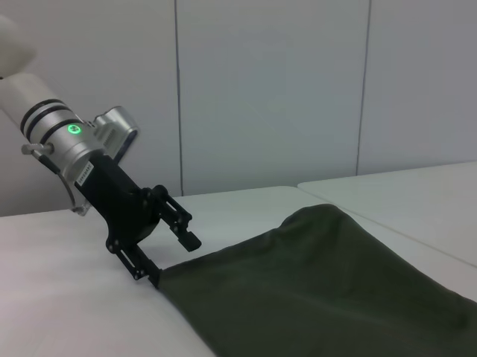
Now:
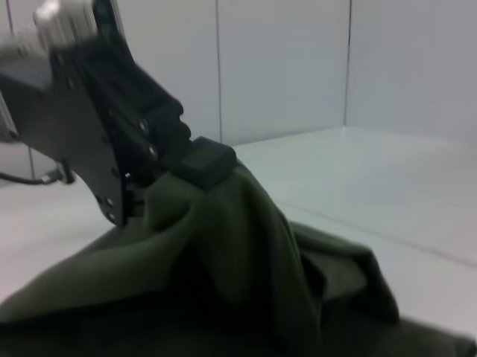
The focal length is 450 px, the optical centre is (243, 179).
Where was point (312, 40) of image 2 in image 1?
[465, 63]
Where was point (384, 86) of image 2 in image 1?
out of view
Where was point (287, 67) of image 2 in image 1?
[434, 91]
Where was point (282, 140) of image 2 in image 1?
[424, 169]
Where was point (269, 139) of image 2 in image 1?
[408, 166]
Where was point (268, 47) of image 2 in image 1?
[415, 72]
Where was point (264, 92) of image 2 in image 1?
[407, 118]
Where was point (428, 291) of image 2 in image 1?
out of view
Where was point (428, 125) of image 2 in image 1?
out of view
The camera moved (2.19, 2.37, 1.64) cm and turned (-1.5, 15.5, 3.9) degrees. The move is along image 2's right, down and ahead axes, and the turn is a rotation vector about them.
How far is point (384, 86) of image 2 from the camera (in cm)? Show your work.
In image 1: out of view, so can't triangulate
Depth by eye ≈ 114.8 cm
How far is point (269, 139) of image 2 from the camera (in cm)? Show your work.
In image 1: (408, 166)
Lens distortion: small
With the camera's turn undone = (408, 166) rotated by (1.5, -15.5, -3.9) degrees = (278, 149)
Disparity in y = 149 - 139 = 10 px
Pixels from centre = 149 - 179 = -30 px
Depth = (focal length * move down - pixels from centre * move ahead) / disparity = (450 * 2.37 - (-30) * 1.64) / 10 = (1066.5 - (-49.2)) / 10 = 1115.7 / 10 = 111.6 cm
